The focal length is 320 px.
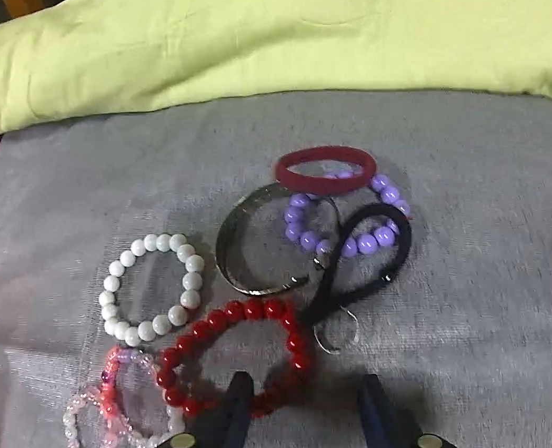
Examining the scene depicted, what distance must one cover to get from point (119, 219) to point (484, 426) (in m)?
0.233

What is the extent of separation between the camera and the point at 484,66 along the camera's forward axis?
19.3cm

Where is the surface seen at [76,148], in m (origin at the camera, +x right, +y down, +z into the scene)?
(-0.190, -0.083, 0.265)

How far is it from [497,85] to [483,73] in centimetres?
1.5

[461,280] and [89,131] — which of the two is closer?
[461,280]

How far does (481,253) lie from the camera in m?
0.137

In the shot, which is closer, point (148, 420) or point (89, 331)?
point (148, 420)

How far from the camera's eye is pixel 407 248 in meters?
0.138

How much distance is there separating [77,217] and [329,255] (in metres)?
0.188

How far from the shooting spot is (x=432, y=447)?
6.1cm

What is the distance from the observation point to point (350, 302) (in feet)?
0.434

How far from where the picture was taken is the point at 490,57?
0.620 ft

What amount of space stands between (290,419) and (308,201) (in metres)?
0.104

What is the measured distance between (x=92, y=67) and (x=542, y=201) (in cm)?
33.7

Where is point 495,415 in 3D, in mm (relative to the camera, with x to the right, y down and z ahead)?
(92, 75, 94)

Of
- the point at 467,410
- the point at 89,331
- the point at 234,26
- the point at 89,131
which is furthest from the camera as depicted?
the point at 89,131

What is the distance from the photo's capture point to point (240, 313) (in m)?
0.140

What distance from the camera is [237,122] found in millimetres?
225

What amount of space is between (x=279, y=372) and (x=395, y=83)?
0.696 feet

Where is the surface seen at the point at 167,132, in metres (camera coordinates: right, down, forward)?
(-0.084, -0.074, 0.238)

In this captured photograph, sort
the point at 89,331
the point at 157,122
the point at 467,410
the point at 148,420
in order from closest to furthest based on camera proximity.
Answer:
the point at 467,410 → the point at 148,420 → the point at 89,331 → the point at 157,122

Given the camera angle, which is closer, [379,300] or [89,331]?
[379,300]

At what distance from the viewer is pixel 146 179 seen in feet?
0.697
